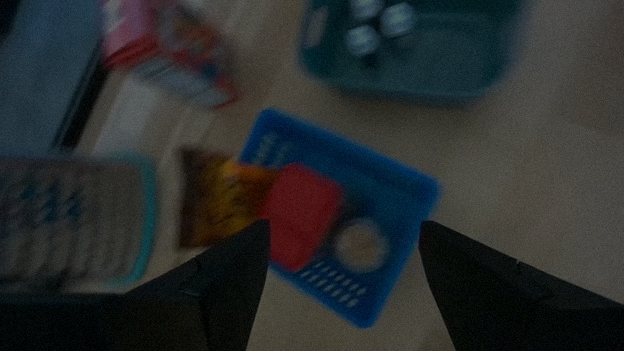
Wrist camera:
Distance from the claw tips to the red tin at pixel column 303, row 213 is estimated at 10 centimeters.
